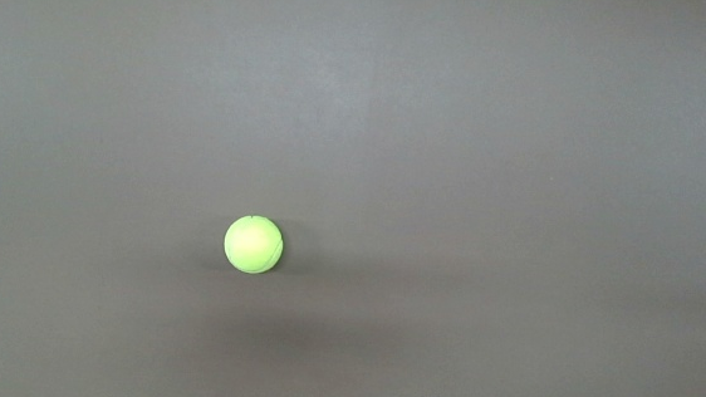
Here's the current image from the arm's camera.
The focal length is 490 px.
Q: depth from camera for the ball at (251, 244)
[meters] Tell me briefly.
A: The ball at (251, 244) sits 0.533 meters from the camera.
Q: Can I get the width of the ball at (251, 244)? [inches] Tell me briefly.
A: The ball at (251, 244) measures 2.6 inches across.
